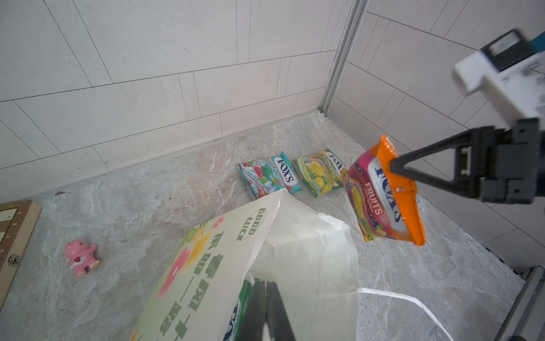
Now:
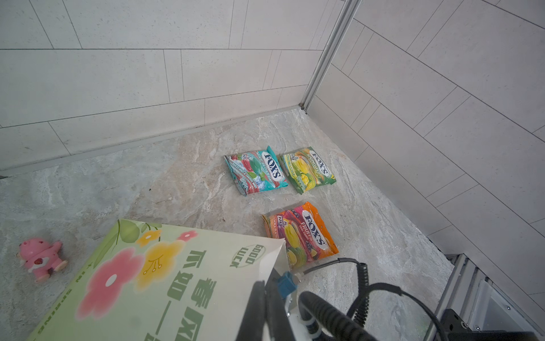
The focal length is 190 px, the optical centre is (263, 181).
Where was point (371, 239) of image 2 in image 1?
[401, 246]
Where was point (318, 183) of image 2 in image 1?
[335, 185]
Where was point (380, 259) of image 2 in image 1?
[414, 269]
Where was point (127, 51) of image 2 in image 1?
[147, 80]
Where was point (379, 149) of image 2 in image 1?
[410, 144]
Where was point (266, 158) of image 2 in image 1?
[278, 163]
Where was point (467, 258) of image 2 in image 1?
[544, 271]
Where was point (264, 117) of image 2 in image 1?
[279, 124]
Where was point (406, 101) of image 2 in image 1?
[436, 86]
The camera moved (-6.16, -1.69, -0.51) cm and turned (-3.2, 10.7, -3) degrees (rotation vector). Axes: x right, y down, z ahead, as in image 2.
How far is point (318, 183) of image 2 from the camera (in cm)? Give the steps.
Same point in image 1: (335, 185)
Lens distortion: small
Corrected for the turn = (335, 185) rotated by (3.2, -10.7, 3) degrees = (297, 177)
Shift in x = 297 − 318 = -21 px
Pixels from centre = 297 − 263 = 34 px
Depth = (focal length × move right − pixels from centre × move ahead) ÷ shift = (190 × (-6.16) − 34 × (-0.51)) ÷ (-21) = (-1170.4 − (-17.34)) ÷ (-21) = -1153.06 ÷ (-21) = 54.9 cm
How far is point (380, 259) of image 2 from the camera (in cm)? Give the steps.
Same point in image 1: (414, 269)
Lens distortion: small, but non-square pixels can throw off triangulation
Depth ≈ 49.4 cm
